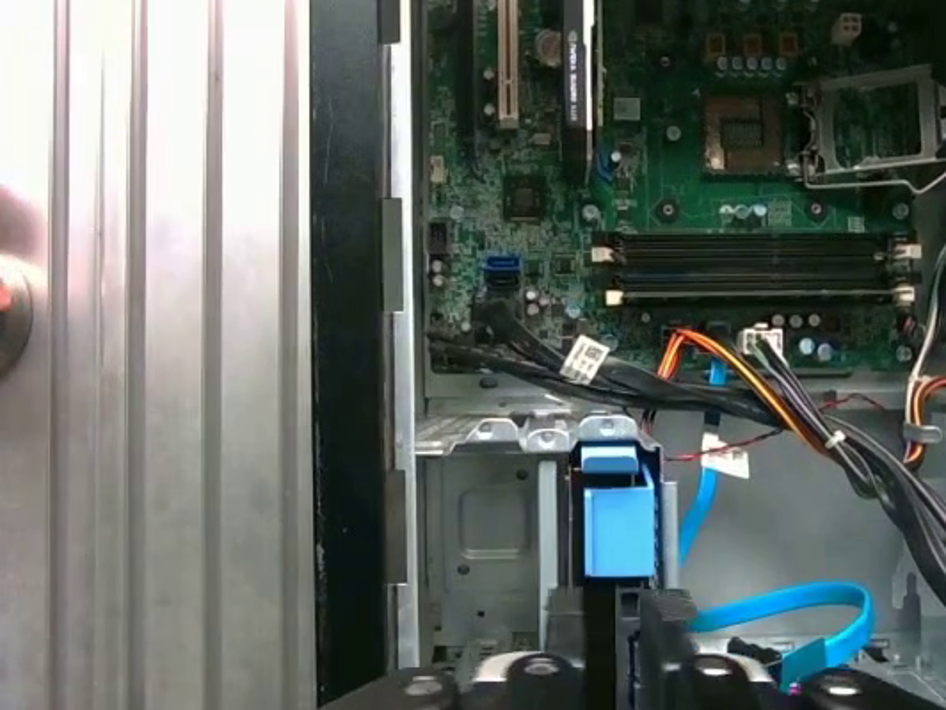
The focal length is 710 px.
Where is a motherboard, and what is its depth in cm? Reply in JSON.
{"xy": [685, 125], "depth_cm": 35.3}
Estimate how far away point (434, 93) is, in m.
0.351
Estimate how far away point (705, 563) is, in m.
0.368
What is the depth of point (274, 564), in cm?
36.4
